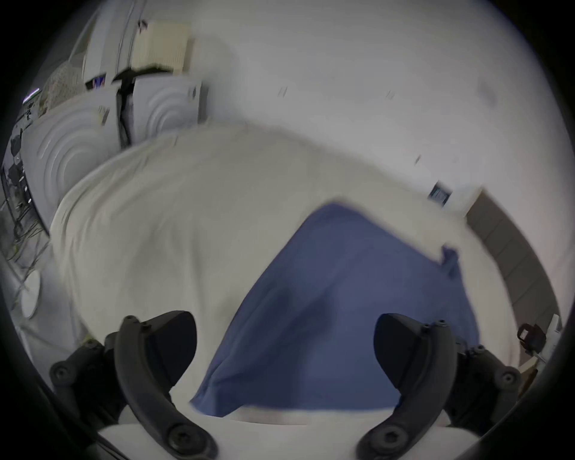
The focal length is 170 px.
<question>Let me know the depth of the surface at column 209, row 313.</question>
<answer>I'd say 0.205 m.</answer>
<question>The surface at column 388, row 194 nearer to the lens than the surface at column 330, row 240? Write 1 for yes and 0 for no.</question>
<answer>0</answer>
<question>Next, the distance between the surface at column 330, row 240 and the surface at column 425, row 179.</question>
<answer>roughly 1.082 m</answer>
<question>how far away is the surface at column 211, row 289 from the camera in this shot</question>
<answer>I'd say 0.230 m.</answer>
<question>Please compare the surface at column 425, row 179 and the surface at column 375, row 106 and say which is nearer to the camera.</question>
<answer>It's the surface at column 375, row 106.</answer>
